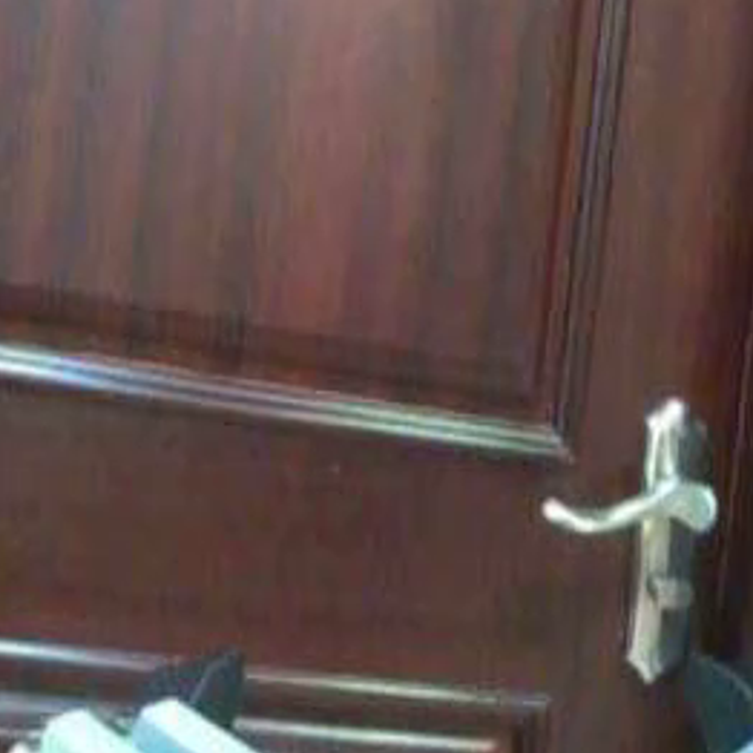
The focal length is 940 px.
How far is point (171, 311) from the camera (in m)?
0.60
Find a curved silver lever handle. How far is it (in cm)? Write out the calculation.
Pixel: (685, 501)
Endpoints: (544, 505), (717, 505)
Size in pixels = 717 - 544 = 173 px
Actual size: about 11.7 cm
Depth = focal length * actual size / size in pixels = 940 * 11.7 / 173 = 63.6 cm
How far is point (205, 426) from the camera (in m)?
0.61
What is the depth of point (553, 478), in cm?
64.7
